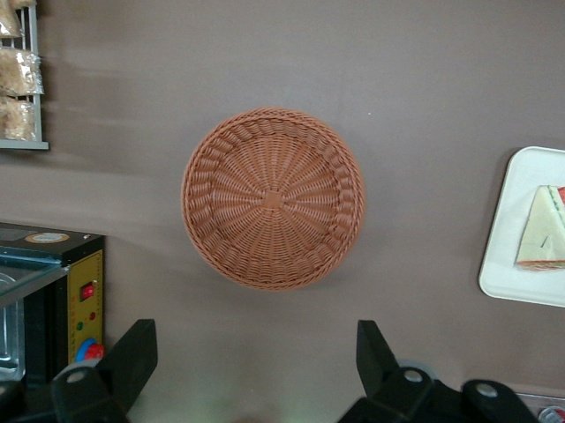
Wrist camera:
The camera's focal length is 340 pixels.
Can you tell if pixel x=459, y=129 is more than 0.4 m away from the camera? yes
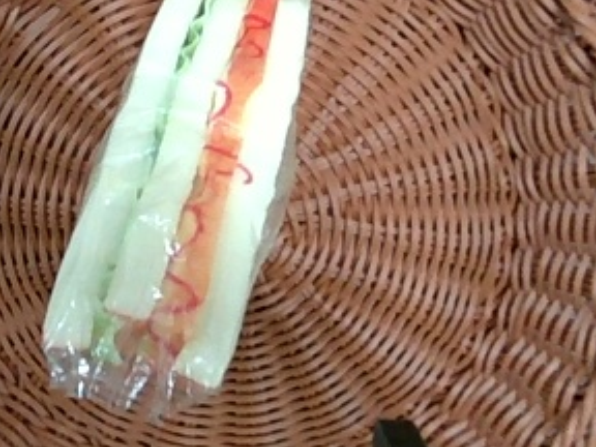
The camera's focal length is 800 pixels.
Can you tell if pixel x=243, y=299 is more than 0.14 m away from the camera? yes
